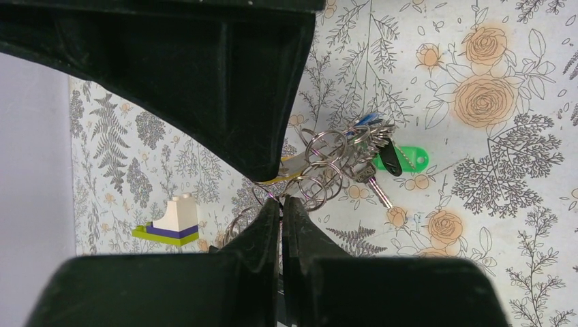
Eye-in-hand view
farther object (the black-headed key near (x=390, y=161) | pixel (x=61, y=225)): pixel (x=61, y=225)
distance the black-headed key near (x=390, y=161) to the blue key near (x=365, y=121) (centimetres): 4
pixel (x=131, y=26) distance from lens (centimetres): 8
